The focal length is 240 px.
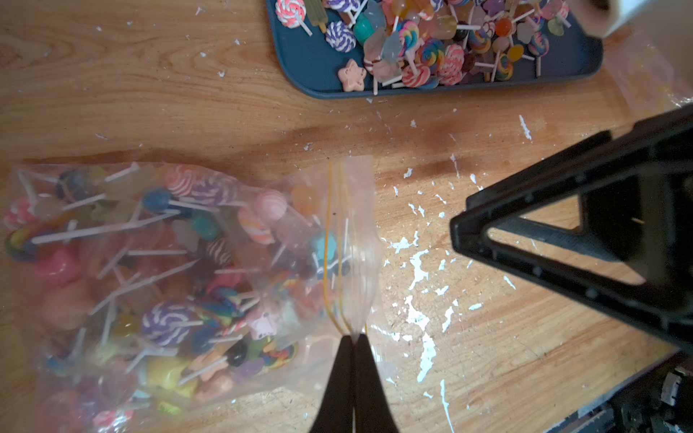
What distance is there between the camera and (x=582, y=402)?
26.7 cm

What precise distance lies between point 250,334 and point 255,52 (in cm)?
19.4

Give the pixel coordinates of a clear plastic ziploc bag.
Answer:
(360,225)

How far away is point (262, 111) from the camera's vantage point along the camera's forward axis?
0.19 meters

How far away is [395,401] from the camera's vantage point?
0.21 m

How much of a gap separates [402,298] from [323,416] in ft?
0.55

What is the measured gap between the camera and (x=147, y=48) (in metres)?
0.17

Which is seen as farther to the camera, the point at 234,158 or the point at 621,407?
the point at 621,407

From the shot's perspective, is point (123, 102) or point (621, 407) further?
point (621, 407)

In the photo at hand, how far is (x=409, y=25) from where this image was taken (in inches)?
7.70

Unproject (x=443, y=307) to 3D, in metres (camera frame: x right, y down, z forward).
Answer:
(0.087, 0.087, 0.228)

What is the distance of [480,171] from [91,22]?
329mm

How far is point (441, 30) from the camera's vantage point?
0.20m

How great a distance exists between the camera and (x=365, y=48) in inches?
7.86

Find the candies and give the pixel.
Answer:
[169,322]

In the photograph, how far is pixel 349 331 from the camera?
0.11 meters

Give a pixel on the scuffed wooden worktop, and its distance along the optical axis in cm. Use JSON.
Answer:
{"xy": [169, 93], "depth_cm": 17.5}

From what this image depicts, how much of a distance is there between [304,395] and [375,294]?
9.1 centimetres

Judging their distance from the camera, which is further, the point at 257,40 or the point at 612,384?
the point at 612,384

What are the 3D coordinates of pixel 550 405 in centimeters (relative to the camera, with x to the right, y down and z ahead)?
(21.1, 19.4, 25.6)
